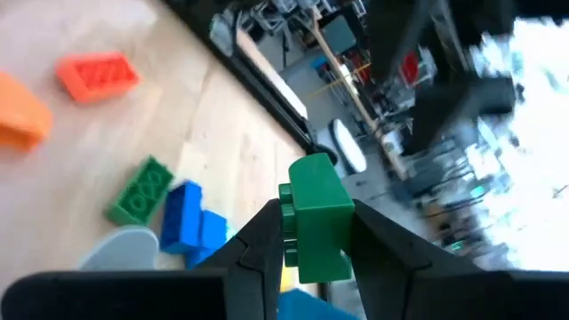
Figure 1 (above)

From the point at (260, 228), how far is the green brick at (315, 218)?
0.9 inches.

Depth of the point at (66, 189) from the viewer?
8.7 inches.

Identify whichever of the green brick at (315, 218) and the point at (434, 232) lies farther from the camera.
The point at (434, 232).

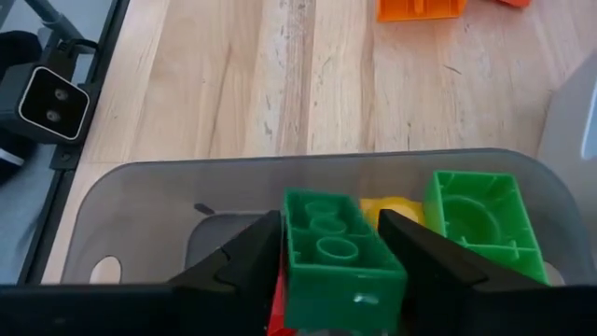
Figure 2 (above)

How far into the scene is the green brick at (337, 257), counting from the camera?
3.1 inches.

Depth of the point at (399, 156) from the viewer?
4.7 inches.

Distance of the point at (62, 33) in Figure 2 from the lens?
9.7 inches.

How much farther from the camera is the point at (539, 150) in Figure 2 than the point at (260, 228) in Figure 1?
4.3 inches.

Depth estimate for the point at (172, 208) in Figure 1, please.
11.1 inches.

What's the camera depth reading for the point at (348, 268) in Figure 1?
3.9 inches.

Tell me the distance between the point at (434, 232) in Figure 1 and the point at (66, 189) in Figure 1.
182.1 inches.

